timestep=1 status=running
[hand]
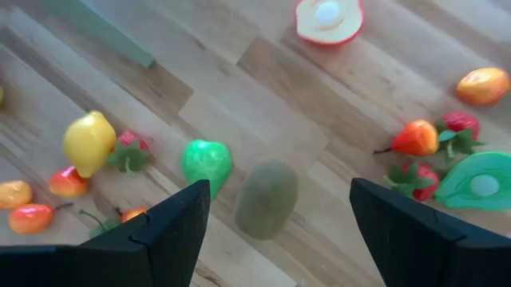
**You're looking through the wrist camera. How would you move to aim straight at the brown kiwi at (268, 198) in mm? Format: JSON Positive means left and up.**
{"left_mm": 4, "up_mm": -59}

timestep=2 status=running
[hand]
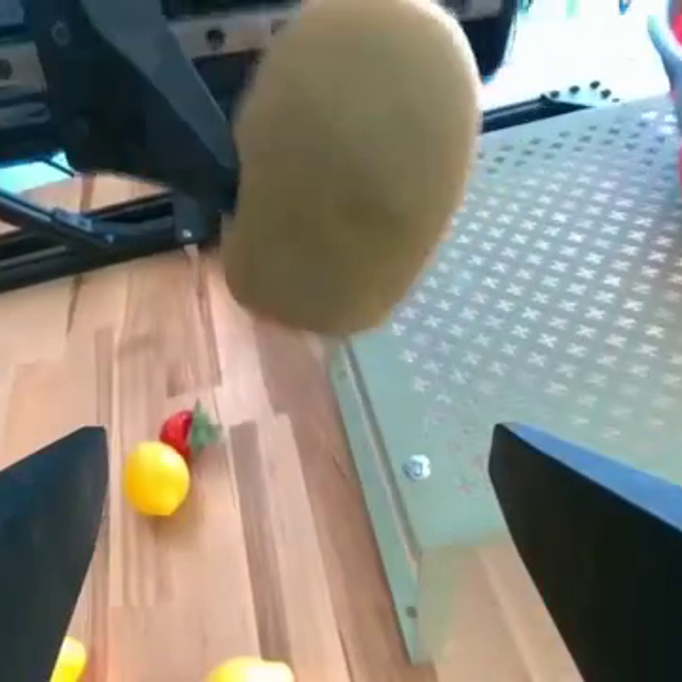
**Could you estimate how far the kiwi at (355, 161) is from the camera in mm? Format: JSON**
{"estimate_mm": 114}

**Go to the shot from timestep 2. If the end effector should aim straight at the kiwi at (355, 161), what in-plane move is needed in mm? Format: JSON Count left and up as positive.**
{"left_mm": -8, "up_mm": 47}

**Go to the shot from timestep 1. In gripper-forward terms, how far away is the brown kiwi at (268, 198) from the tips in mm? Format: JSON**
{"estimate_mm": 84}

